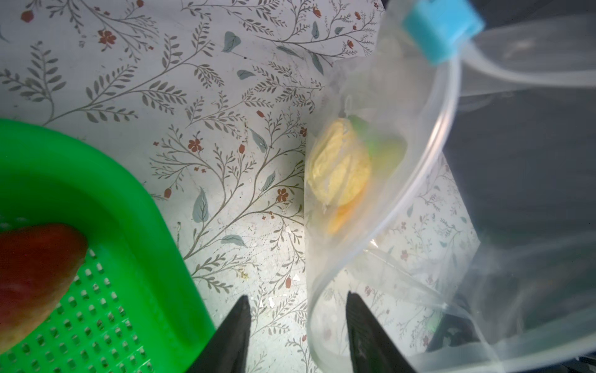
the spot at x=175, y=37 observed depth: 22.1cm
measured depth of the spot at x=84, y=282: 15.6cm
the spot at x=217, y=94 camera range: 23.4cm
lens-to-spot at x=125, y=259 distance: 16.6cm
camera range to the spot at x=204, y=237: 20.3cm
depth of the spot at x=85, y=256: 15.8cm
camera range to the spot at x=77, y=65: 17.7cm
